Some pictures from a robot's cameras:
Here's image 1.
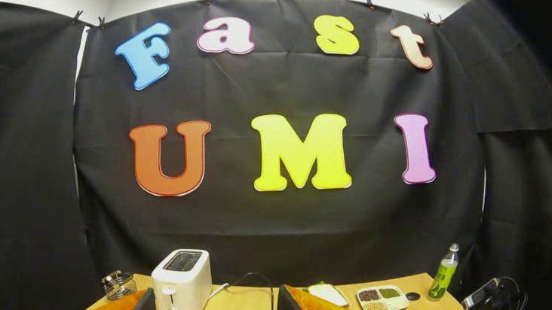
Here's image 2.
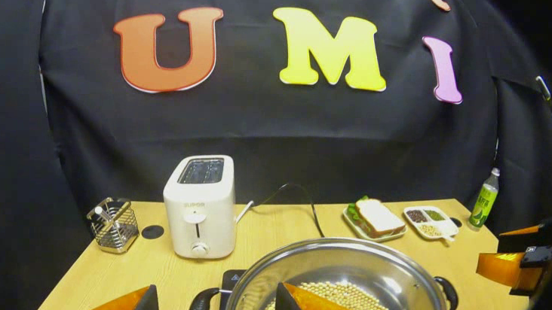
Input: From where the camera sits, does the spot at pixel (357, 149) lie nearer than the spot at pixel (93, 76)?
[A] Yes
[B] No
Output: B
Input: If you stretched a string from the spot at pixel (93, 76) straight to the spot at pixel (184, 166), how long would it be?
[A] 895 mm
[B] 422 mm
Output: B
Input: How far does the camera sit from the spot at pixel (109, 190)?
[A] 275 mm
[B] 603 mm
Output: B
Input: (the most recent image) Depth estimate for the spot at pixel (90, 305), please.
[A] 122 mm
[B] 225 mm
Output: B
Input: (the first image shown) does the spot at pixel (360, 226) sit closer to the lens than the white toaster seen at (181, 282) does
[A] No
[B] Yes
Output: A
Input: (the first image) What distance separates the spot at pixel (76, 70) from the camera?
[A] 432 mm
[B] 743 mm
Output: B
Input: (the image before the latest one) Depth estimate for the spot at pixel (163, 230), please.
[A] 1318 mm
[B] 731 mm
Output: B
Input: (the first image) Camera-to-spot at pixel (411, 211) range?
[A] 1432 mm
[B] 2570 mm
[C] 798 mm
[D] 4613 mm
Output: C
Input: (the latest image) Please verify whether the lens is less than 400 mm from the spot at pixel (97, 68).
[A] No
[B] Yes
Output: A
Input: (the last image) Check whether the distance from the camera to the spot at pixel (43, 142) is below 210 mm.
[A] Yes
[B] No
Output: B
